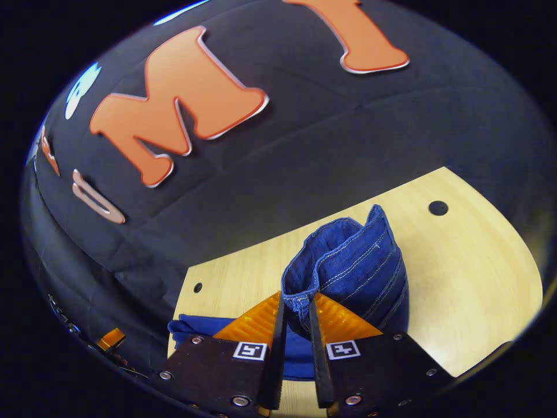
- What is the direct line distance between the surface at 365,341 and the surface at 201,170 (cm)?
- Roughly 41.3 centimeters in a straight line.
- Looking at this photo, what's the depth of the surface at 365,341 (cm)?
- It's about 5.7 centimeters away.
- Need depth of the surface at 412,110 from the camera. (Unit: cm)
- About 27.4 centimeters from the camera.
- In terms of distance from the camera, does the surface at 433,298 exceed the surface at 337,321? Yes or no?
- yes
